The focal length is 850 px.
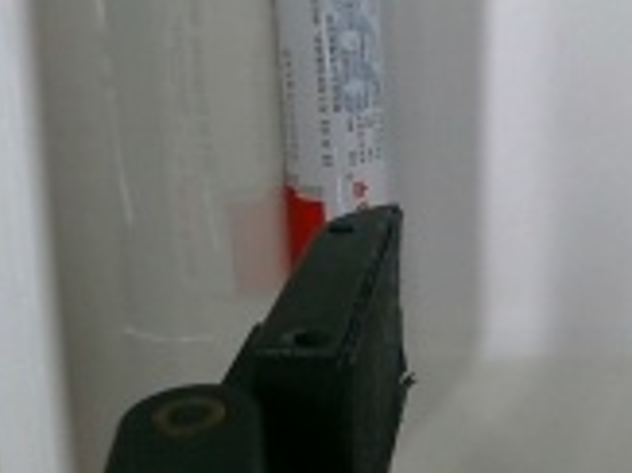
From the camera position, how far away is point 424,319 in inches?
8.55

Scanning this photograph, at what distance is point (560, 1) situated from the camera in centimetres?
19.3

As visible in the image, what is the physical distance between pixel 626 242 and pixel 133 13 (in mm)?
132

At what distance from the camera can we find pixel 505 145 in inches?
8.00

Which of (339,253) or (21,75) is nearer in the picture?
(339,253)

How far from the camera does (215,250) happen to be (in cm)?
21.9

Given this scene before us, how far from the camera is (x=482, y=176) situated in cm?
20.6

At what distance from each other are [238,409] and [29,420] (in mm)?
180

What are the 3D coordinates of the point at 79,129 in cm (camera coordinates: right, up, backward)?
(-5.5, 2.6, -21.5)

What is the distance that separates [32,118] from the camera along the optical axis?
0.21m

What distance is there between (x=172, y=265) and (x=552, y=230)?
0.10 meters

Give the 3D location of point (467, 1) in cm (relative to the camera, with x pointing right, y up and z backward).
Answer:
(3.6, 5.6, -19.6)

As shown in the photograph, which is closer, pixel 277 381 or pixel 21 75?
pixel 277 381

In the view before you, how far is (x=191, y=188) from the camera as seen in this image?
0.22 m

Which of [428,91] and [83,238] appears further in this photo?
[83,238]

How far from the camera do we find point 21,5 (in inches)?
8.20

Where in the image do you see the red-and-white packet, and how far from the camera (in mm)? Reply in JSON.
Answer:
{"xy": [323, 17], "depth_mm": 195}

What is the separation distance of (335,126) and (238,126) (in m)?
0.03
